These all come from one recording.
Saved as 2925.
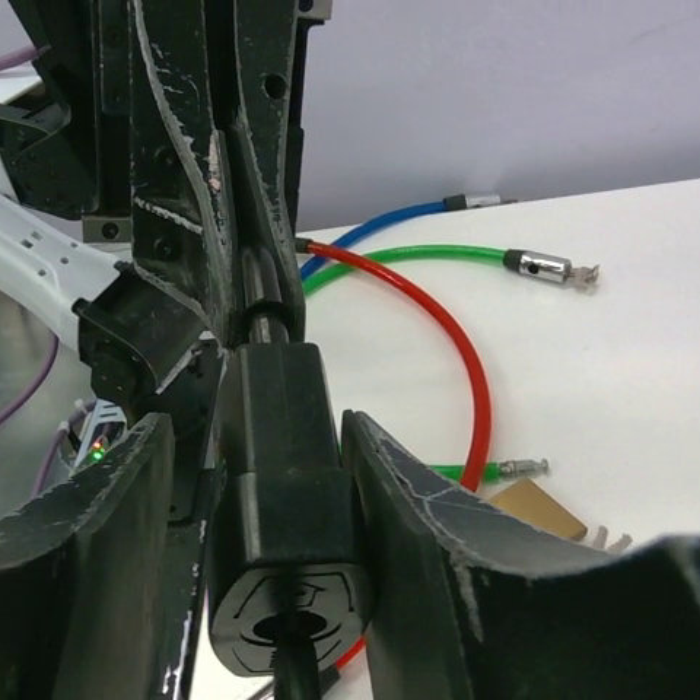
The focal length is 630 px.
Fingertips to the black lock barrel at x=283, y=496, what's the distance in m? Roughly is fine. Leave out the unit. 0.05
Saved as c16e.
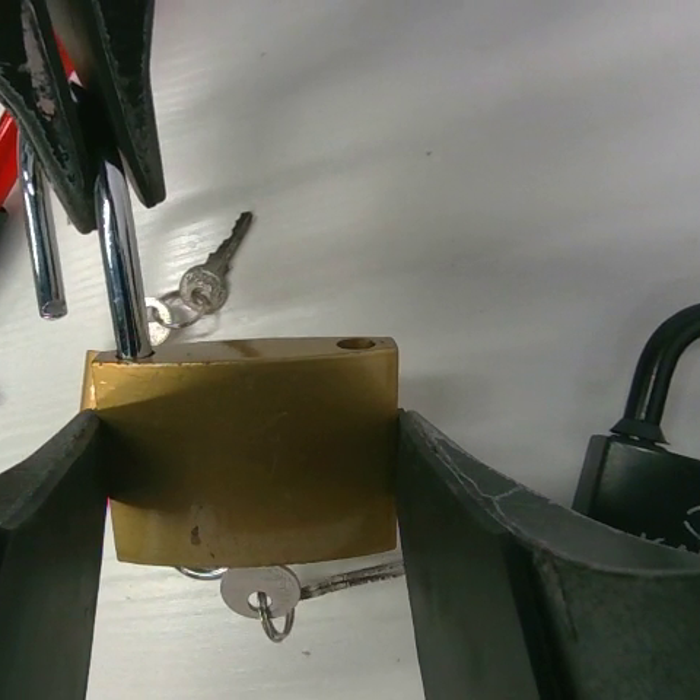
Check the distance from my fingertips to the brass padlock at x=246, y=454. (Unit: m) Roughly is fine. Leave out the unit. 0.02
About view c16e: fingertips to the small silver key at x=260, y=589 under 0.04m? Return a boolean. False
